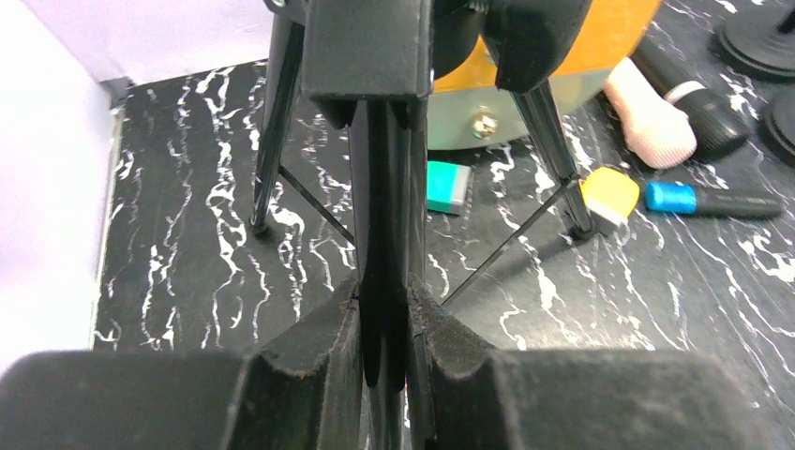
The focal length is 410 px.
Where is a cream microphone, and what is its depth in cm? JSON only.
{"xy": [655, 126], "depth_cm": 35.1}
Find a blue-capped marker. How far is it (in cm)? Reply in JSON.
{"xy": [682, 199], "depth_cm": 34.3}
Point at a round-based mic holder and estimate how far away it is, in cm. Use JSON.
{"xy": [757, 32], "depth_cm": 42.8}
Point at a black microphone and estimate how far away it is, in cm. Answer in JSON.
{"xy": [719, 127], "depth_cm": 34.7}
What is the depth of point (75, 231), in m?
0.386
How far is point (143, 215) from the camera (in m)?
0.398
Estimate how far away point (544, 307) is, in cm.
32.6
